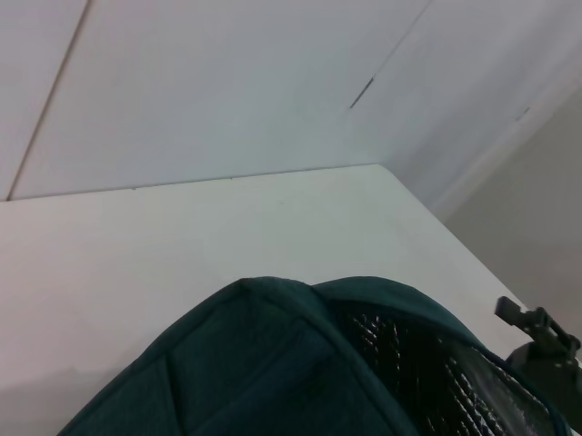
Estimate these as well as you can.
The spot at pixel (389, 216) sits 31 inches from the camera.
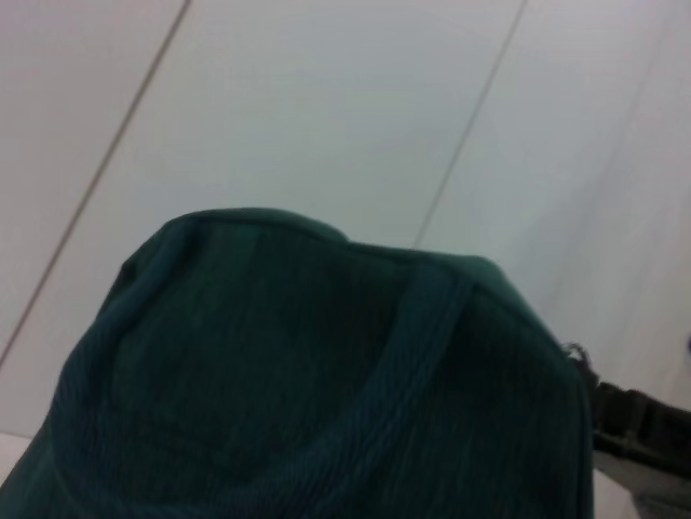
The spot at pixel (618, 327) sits 49 inches from the camera.
